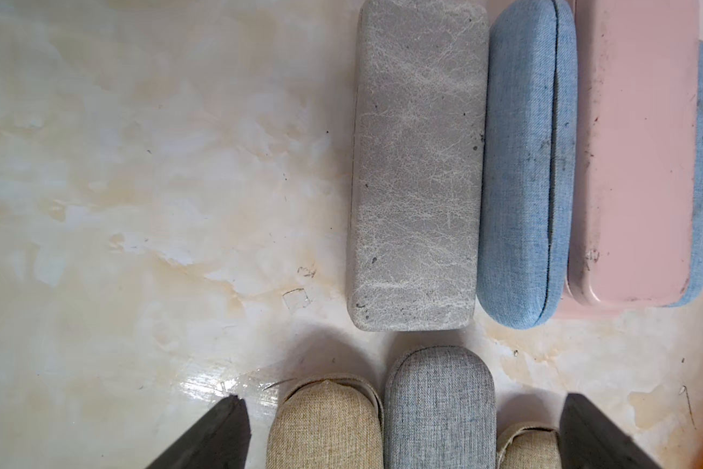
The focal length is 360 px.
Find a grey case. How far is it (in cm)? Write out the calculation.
Position in the image: (413, 233)
Endpoints: (353, 157), (481, 163)
Size in pixels = √((481 − 353)² + (163 − 157)²) = 128 px
Actual size ≈ 6.5 cm
Distance = focal length × actual size ÷ size in pixels = 360 × 6.5 ÷ 128 = 18.3 cm
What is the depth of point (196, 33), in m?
0.183
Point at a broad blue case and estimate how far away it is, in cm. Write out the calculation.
Position in the image: (532, 62)
Endpoints: (484, 158), (574, 163)
Size in pixels = √((574 − 484)² + (163 − 158)²) = 90 px
Actual size ≈ 4.1 cm
Distance = focal length × actual size ÷ size in pixels = 360 × 4.1 ÷ 90 = 16.4 cm
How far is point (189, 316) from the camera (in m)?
0.186
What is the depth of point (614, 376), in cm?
24.8
